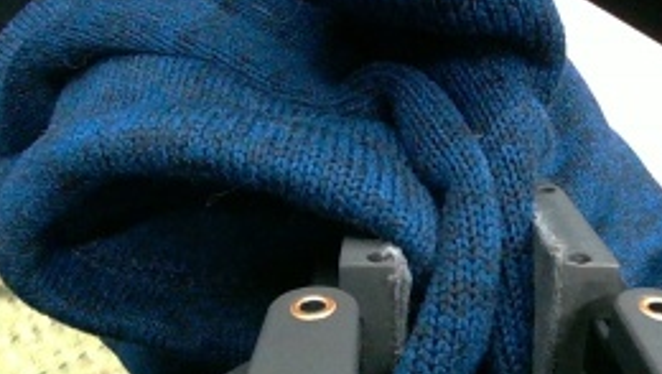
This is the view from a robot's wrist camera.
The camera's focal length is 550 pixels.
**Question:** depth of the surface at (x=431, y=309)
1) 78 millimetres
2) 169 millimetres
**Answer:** 1

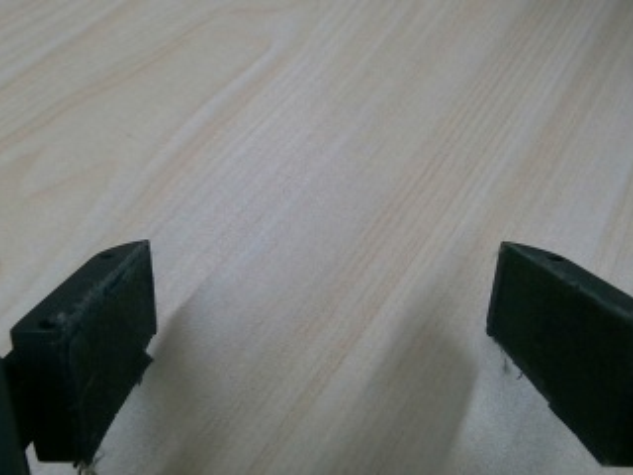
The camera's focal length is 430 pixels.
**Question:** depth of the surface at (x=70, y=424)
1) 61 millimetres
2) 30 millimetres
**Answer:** 1

